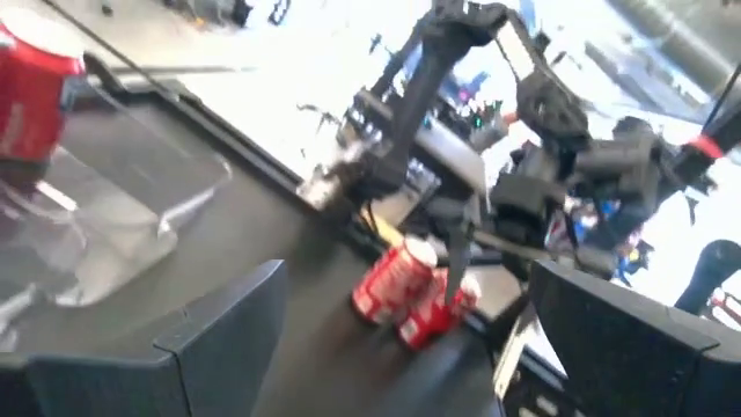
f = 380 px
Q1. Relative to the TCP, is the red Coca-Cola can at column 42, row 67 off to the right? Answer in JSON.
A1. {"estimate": false}

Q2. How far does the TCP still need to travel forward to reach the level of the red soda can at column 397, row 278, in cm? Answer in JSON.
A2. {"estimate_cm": 32.7}

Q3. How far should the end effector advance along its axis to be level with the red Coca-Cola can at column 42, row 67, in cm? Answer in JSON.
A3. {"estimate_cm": 24.3}

